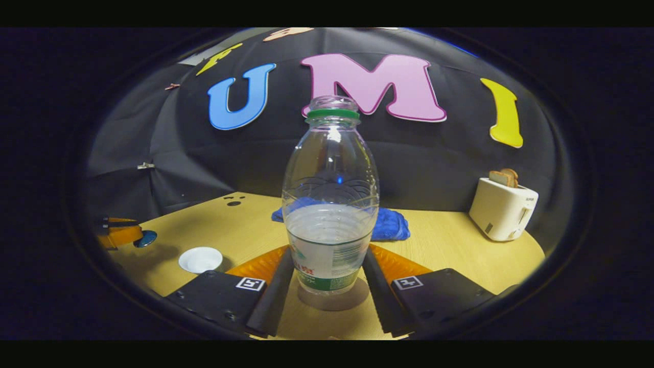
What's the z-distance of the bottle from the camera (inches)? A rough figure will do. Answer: 4 inches
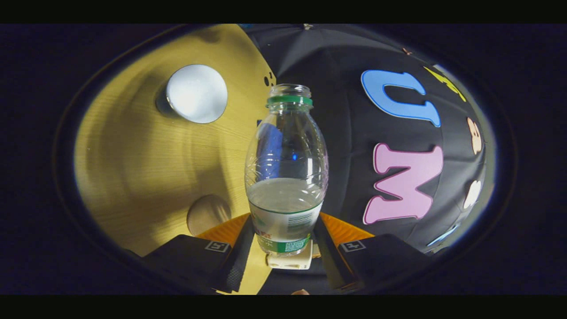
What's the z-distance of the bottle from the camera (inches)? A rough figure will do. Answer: 4 inches
